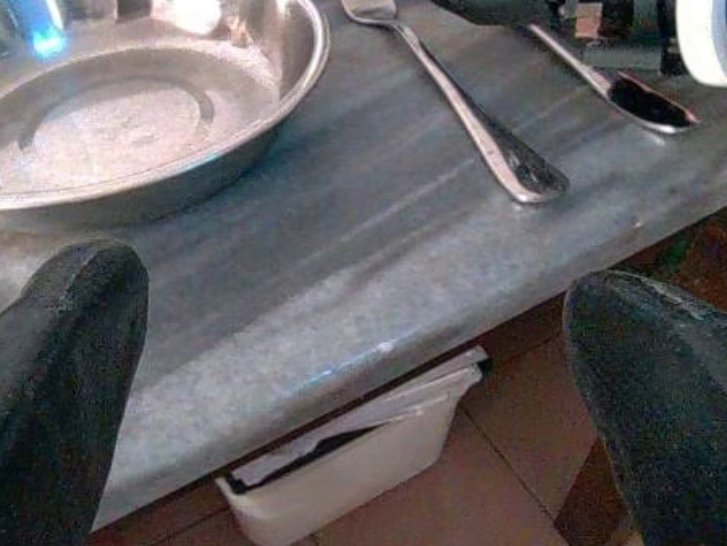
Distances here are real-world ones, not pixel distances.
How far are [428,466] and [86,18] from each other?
0.778 metres

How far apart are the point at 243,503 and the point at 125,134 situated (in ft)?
1.983

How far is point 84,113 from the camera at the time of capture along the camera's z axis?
24.0 cm

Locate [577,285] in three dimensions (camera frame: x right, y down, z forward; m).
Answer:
(0.033, 0.002, 0.105)

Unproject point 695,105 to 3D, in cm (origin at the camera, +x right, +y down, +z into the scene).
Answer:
(11.6, -5.9, 23.7)

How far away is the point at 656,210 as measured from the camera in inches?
8.13

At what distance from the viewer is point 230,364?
0.170 metres

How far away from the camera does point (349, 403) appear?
7.00 inches

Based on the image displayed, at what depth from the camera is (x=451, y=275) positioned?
0.190 meters

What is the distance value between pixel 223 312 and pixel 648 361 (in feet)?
0.400

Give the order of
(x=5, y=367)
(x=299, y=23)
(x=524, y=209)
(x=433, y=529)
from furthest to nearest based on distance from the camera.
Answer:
(x=433, y=529), (x=299, y=23), (x=524, y=209), (x=5, y=367)

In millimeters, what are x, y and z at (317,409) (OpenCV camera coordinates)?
(-12, 35, 171)

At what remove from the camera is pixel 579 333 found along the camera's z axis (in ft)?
0.339

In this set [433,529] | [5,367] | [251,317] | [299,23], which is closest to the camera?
[5,367]

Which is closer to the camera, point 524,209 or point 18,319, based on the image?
point 18,319

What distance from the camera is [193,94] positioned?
24.6 cm

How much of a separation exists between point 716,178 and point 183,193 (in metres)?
0.165

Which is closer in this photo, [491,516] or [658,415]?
[658,415]

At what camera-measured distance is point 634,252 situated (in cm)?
20.6

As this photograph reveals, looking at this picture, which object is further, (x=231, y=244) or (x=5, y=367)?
(x=231, y=244)

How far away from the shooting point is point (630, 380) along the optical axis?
89mm

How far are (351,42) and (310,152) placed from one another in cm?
7.4

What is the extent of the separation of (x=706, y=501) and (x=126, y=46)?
260 mm
